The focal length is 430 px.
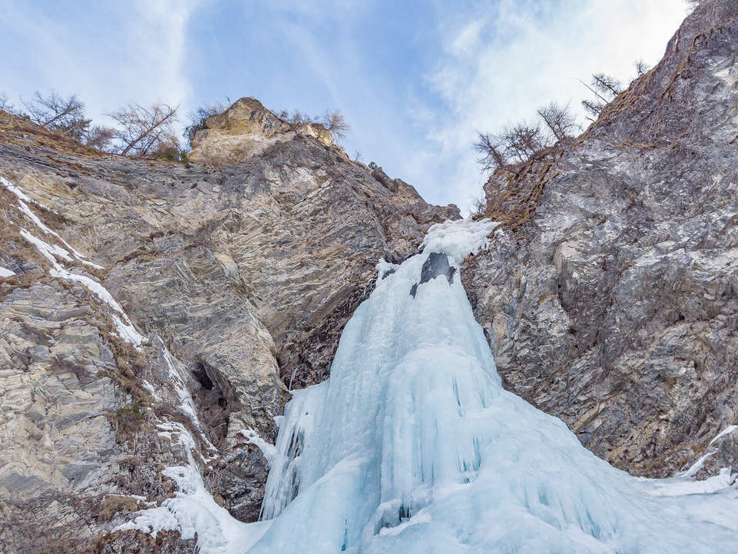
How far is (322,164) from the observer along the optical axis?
49.4 ft

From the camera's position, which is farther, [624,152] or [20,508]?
[624,152]

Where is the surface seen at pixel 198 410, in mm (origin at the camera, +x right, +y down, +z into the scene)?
(-3704, 2904, 9419)

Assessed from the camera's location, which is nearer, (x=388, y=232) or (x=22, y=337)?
(x=22, y=337)

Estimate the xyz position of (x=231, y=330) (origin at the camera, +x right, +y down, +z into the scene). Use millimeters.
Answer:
(-3343, 1289, 10551)

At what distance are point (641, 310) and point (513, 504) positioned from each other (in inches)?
203

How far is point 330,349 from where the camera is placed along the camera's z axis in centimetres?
1111

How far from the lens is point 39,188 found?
11098mm

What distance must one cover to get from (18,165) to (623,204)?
14598 mm

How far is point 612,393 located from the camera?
26.1ft

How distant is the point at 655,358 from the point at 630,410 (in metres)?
1.02

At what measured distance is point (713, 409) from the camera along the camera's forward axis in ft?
21.6

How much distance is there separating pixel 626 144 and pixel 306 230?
880 cm

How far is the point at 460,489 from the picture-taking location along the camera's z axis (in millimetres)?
5202

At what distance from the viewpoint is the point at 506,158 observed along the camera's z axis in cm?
1836

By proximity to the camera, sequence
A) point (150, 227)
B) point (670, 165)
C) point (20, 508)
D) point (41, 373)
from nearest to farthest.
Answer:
point (20, 508)
point (41, 373)
point (670, 165)
point (150, 227)

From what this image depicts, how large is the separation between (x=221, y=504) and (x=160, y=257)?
595cm

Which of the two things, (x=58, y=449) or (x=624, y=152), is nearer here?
(x=58, y=449)

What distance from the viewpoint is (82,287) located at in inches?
325

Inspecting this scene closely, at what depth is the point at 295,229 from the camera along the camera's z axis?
13239mm

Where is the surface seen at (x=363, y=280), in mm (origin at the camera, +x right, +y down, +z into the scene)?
(-149, 86, 12181)

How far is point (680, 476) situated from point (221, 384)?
28.7 feet

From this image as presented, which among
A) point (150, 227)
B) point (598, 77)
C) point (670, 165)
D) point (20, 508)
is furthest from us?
point (598, 77)
